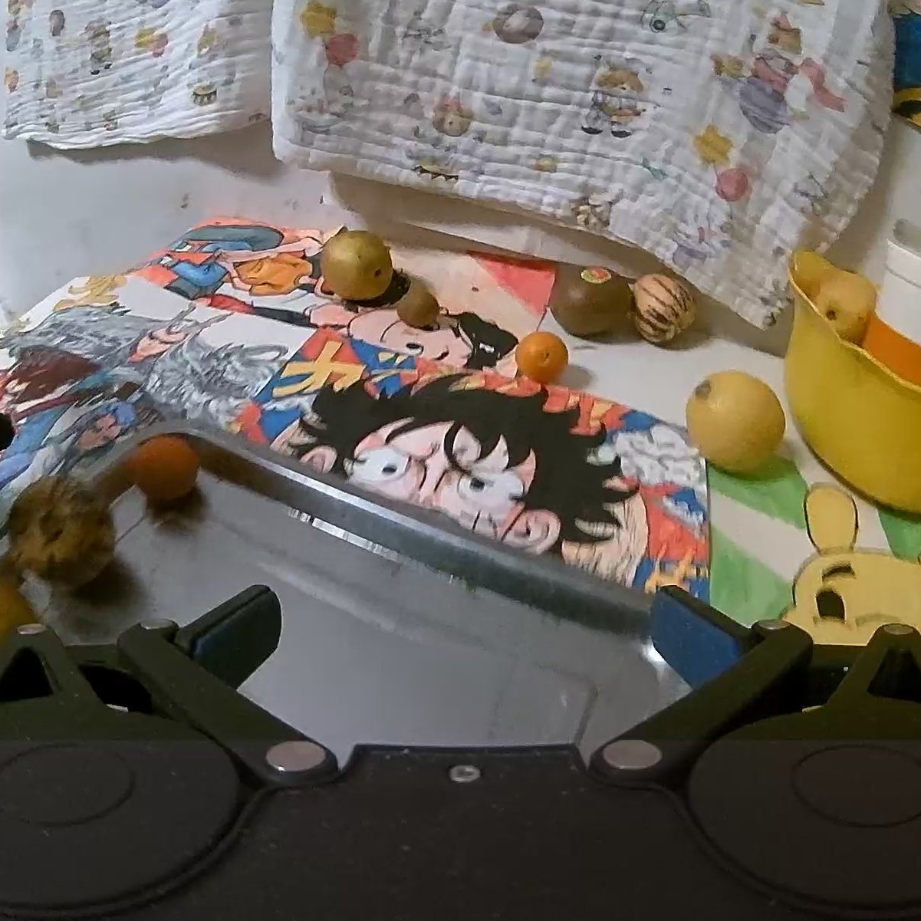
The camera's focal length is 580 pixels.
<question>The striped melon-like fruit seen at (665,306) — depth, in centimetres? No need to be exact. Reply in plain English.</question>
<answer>From where the picture was taken, the striped melon-like fruit seen at (665,306) is about 40 centimetres away.</answer>
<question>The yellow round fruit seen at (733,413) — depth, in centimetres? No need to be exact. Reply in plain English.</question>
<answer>From where the picture was taken, the yellow round fruit seen at (733,413) is about 28 centimetres away.</answer>
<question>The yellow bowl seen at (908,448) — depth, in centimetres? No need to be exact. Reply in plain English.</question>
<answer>From where the picture was taken, the yellow bowl seen at (908,448) is about 25 centimetres away.</answer>
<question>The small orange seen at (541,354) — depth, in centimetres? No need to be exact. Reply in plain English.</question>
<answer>From where the picture was taken, the small orange seen at (541,354) is about 35 centimetres away.</answer>
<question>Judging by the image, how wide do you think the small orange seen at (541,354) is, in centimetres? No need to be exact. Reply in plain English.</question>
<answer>The true width of the small orange seen at (541,354) is 3 centimetres.</answer>
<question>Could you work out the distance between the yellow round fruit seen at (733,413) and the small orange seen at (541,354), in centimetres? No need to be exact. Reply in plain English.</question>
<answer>The estimated distance from the small orange seen at (541,354) to the yellow round fruit seen at (733,413) is 12 centimetres.</answer>
